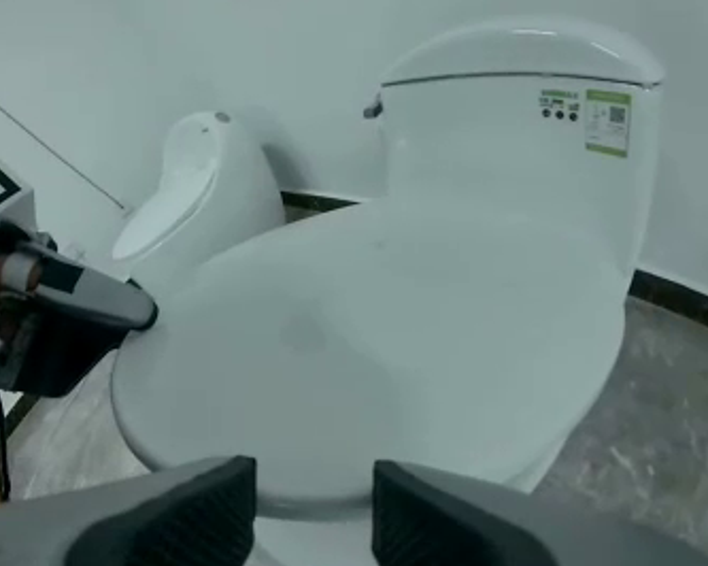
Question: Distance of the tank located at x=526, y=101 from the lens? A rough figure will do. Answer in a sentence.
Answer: The tank located at x=526, y=101 sits 35 cm from the camera.

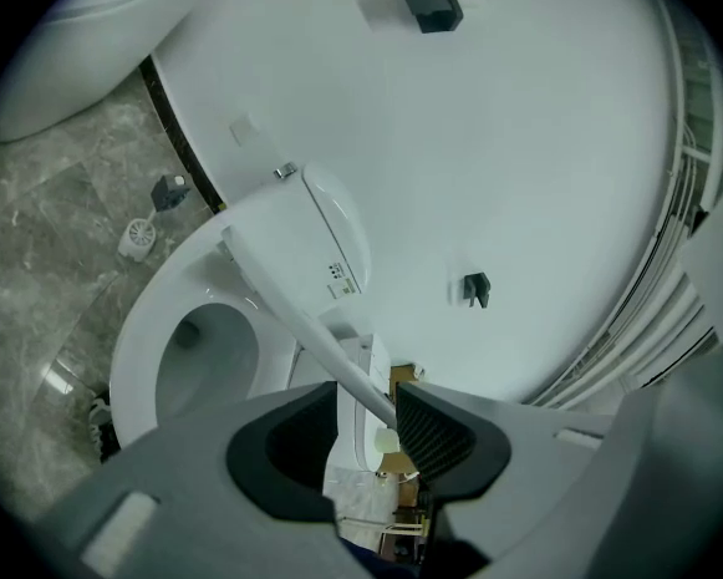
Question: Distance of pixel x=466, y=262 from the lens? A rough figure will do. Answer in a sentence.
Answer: Pixel x=466, y=262 sits 82 cm from the camera.

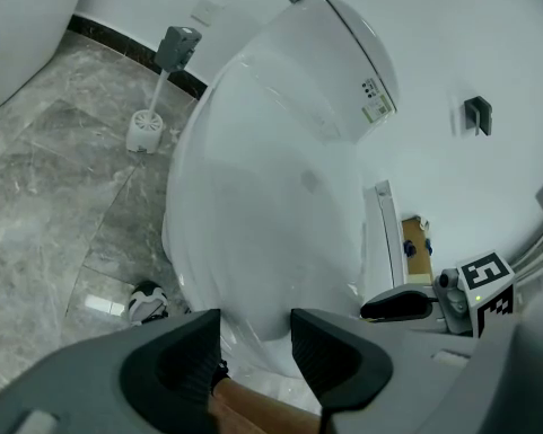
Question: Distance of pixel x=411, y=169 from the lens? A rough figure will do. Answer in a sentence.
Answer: Pixel x=411, y=169 sits 88 cm from the camera.

